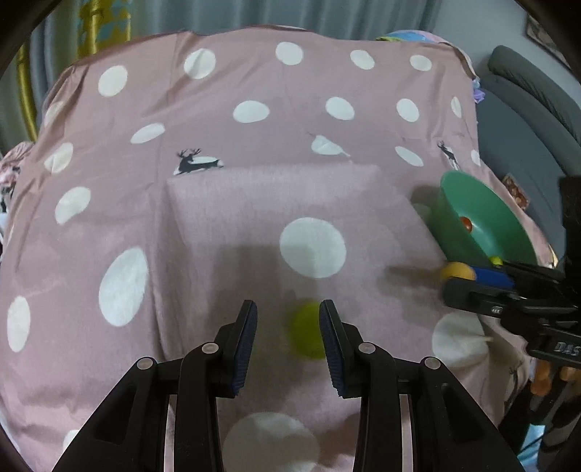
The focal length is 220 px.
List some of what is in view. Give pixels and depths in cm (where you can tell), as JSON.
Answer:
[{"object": "green bowl", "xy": [483, 218]}, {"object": "grey chair", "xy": [527, 109]}, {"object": "green fruit", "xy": [307, 336], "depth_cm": 16.8}, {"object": "pink cloth", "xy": [254, 225], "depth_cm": 22.8}]

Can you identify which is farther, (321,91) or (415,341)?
(321,91)

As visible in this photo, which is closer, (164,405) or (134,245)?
(164,405)

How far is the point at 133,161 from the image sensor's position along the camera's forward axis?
0.872 feet

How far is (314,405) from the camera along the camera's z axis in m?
0.141

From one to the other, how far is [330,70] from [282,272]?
0.495 metres

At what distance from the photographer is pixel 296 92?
0.396 m

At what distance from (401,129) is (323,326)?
53.8 centimetres

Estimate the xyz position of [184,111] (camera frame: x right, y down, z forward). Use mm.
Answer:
(-206, -269, 348)

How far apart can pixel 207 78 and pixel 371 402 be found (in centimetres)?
51.8

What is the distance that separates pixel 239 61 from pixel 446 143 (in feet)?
1.835

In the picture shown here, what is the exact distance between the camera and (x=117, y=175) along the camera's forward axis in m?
0.243

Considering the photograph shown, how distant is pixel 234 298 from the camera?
7.26 inches

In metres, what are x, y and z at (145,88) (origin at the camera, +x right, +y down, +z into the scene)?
(-0.285, -0.317, 0.290)

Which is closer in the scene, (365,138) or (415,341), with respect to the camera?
(415,341)

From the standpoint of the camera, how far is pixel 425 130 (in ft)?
1.458

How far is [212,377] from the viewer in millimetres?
67

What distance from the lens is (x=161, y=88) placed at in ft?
1.002
